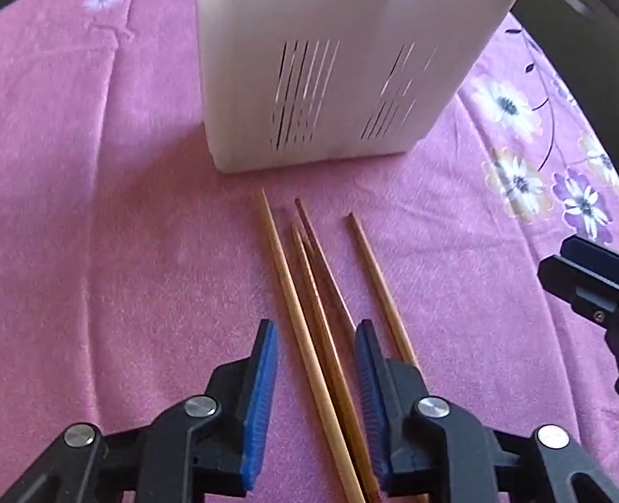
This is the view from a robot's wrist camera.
Find the real distance, not the image one, between the point at 504,230 and the point at 151,246. (in millimetres)
Answer: Approximately 215 mm.
The point at 237,113 and the point at 531,48: distance? (in millimetres)
Answer: Approximately 370 mm.
Distance of the point at 151,246 from the lens? (in millimetres)
Answer: Approximately 195 mm.
Not the pixel distance, the real one: how far is the point at 609,178 from the point at 272,67? (in millimetres)
Answer: Approximately 325 mm.
please estimate depth for the point at 504,230
(in millimetres)
Answer: Approximately 238 mm.
Next: the point at 272,67 or the point at 531,48, which is closer to the camera?
Answer: The point at 272,67.
200 mm — is the point at 609,178 closer than that to the camera? Answer yes or no.
Answer: No.
